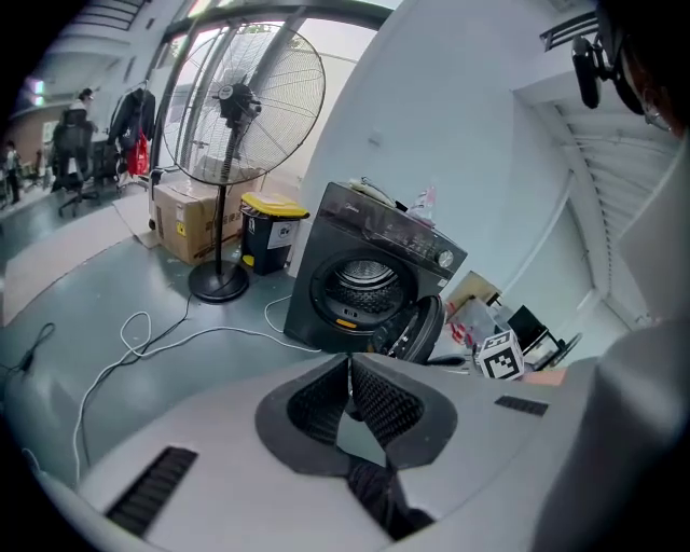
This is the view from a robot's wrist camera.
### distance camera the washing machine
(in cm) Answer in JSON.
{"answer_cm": 76.5}

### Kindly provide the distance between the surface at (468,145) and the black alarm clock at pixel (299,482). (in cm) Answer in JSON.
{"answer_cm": null}

